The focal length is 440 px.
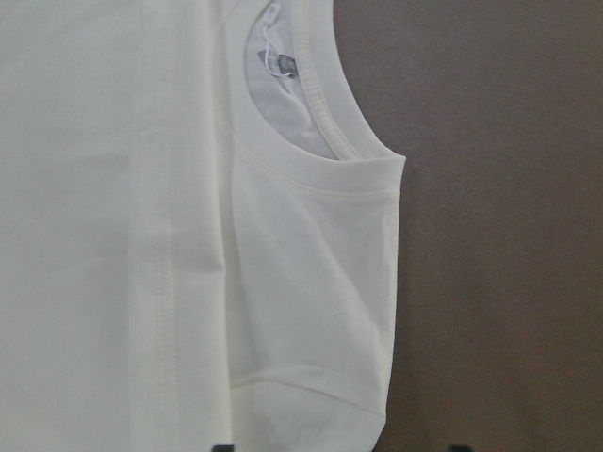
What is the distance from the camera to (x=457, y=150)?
0.836 feet

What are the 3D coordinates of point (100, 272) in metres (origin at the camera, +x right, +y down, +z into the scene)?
(-0.110, 0.026, 0.237)

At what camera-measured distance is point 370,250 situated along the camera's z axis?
0.755ft

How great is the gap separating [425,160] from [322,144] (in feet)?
0.199

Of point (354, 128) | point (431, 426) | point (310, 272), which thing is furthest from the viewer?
point (354, 128)

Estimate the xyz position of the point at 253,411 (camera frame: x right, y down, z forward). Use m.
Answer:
(-0.023, 0.088, 0.205)

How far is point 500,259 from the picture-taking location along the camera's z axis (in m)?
0.229

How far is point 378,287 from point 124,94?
0.202m

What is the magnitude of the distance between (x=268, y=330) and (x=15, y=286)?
0.142 meters

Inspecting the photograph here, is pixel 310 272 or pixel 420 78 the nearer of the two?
pixel 310 272

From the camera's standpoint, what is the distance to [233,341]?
0.218 metres

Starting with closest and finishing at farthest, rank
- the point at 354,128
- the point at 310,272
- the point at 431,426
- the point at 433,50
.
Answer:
the point at 431,426 < the point at 310,272 < the point at 354,128 < the point at 433,50

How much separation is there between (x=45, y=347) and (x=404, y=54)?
0.271m

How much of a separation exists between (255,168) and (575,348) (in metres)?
0.190

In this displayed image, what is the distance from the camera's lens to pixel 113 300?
23.0cm

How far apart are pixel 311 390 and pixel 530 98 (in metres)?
0.214

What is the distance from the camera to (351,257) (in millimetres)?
230

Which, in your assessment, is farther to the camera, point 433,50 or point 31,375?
point 433,50

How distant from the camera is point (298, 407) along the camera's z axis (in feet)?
0.669

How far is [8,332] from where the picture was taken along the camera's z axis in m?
0.227

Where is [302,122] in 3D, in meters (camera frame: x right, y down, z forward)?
(0.000, -0.062, 0.266)

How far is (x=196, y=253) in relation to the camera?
0.237 metres
